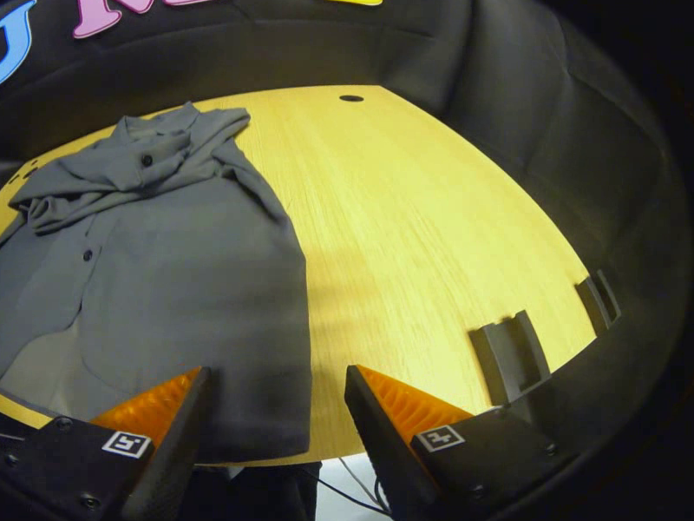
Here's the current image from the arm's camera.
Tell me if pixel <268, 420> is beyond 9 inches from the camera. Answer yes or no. No
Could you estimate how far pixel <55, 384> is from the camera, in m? Roughly 0.111 metres
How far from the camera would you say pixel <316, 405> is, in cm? Roughly 15.7 centimetres
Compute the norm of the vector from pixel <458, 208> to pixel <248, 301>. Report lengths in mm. Roughly 244 millimetres
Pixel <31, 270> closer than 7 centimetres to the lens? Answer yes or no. No
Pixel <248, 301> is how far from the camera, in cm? Roughly 19.5 centimetres
